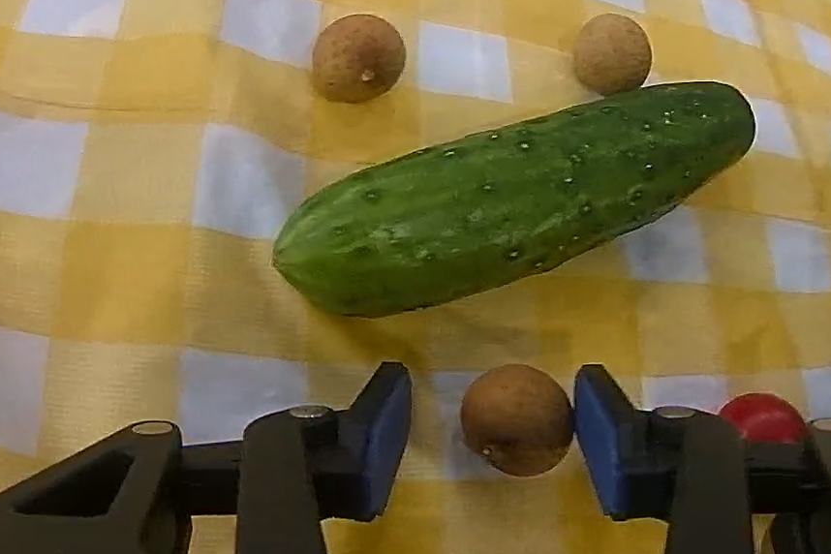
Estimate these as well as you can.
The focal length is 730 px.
the cucumber seen at x=487, y=209 width estimate - 4 cm.
camera depth of the cucumber seen at x=487, y=209 - 16 cm.
